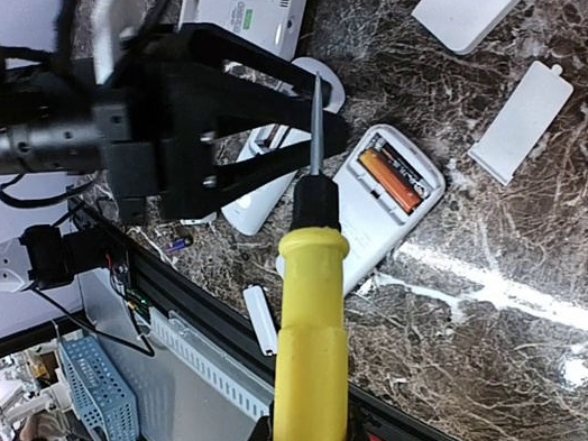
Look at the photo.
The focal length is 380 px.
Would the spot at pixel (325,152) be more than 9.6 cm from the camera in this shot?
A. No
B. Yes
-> B.
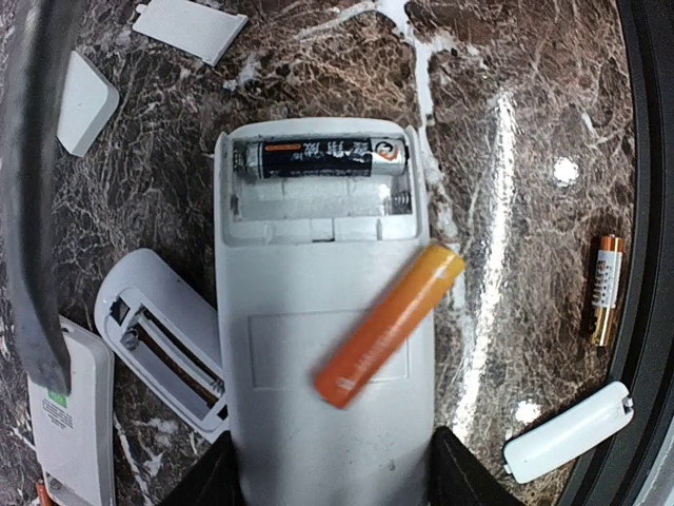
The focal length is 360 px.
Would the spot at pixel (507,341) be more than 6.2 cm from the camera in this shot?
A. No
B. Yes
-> B.
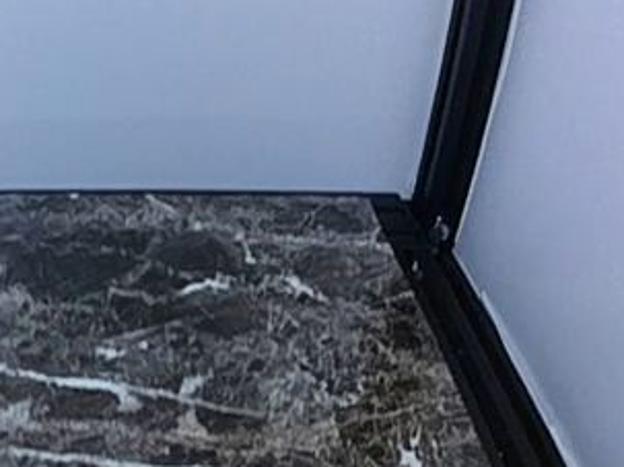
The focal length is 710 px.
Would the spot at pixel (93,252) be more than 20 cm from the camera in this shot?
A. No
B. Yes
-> B.
